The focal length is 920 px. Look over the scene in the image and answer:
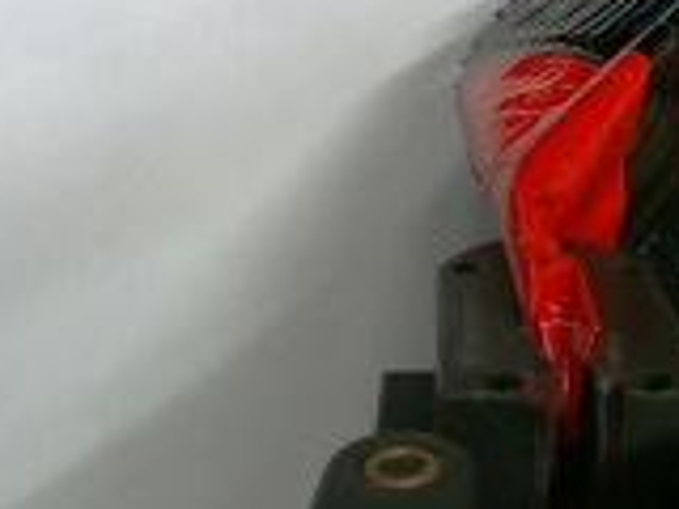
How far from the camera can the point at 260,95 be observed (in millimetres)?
148

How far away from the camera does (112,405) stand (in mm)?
125

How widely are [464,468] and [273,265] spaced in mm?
70

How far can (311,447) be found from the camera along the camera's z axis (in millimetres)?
124

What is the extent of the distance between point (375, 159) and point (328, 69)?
18mm

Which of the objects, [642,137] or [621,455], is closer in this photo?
[621,455]

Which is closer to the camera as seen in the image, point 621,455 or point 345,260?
point 621,455

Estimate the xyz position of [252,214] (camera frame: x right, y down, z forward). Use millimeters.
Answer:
(-12, -6, 139)

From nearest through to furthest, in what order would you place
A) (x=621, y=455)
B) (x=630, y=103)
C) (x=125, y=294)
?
1. (x=621, y=455)
2. (x=630, y=103)
3. (x=125, y=294)

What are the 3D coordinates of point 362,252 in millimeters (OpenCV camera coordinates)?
(4, 0, 137)

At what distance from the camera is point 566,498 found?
0.267 ft

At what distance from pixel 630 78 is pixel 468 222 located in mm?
51

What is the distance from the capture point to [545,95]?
0.311 ft

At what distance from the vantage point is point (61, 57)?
147 millimetres

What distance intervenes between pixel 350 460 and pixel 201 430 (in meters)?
0.056

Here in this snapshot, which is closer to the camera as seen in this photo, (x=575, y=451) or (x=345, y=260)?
(x=575, y=451)

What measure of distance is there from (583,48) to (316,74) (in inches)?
2.38

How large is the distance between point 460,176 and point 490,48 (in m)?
0.033

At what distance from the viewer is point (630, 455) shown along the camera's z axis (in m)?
0.072

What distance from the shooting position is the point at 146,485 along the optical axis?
0.121 m

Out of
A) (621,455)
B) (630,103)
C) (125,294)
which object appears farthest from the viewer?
(125,294)

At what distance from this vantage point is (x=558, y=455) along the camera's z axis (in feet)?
0.266

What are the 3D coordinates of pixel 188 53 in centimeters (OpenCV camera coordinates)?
(-2.3, -3.1, 15.0)
